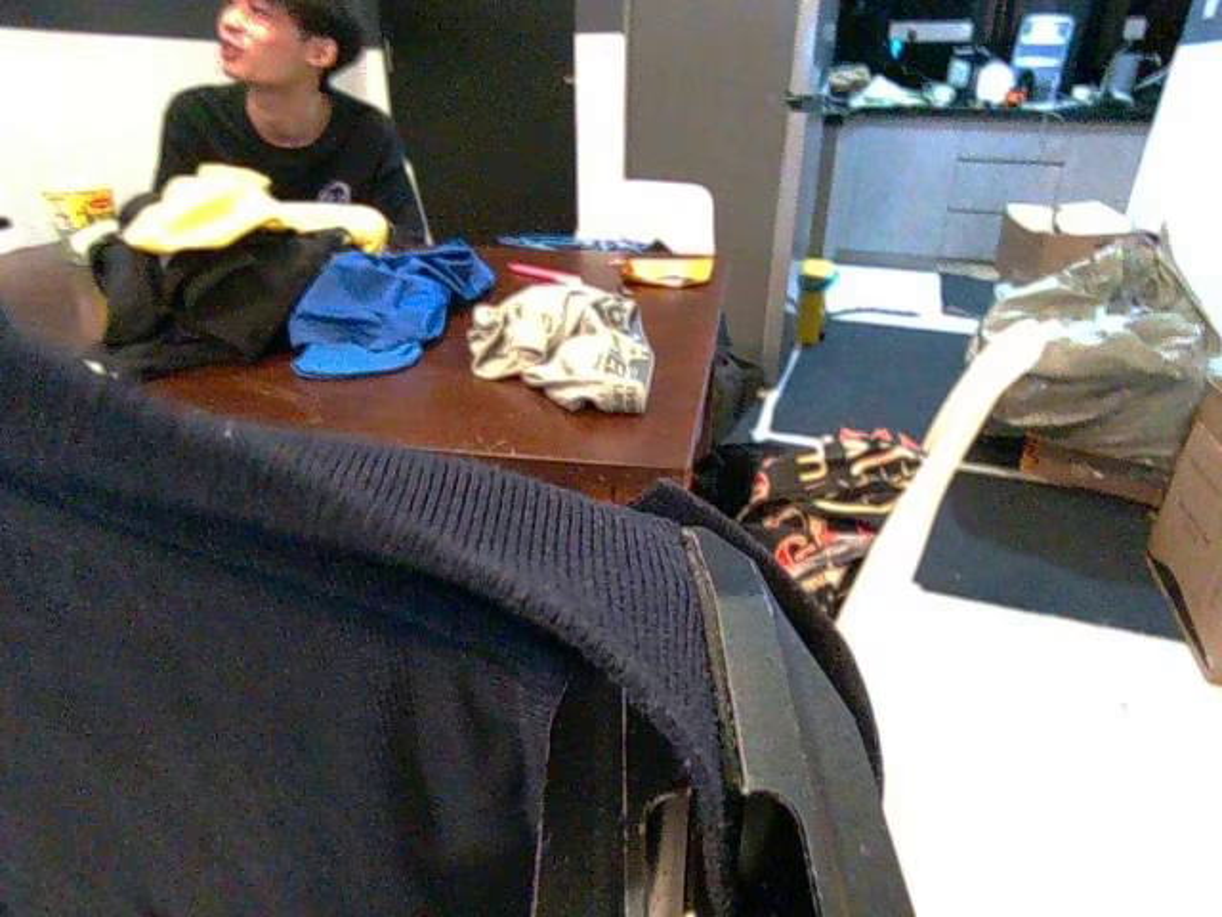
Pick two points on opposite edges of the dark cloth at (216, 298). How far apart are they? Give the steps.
Physical size ~ 10.1 cm
Opposite edges: (213, 252), (221, 362)
Size in the image = sqrt((221 - 213)**2 + (362 - 252)**2) = 110 px
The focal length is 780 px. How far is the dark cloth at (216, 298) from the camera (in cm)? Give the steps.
Depth = focal length * physical size / size in the image = 780 * 10.1 / 110 = 71.6 cm
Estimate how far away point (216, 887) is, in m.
0.12
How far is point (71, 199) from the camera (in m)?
0.99
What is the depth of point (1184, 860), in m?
0.98
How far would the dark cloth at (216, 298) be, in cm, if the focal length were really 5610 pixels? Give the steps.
Depth = focal length * physical size / size in the image = 5610 * 10.1 / 110 = 515.1 cm
